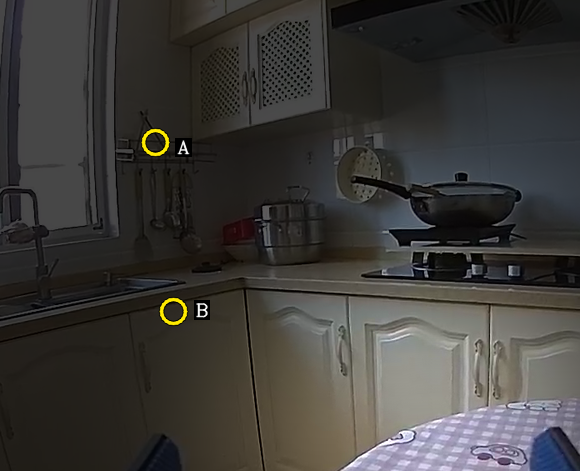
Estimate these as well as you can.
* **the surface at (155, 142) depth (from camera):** 204 centimetres
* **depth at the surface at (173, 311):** 142 centimetres
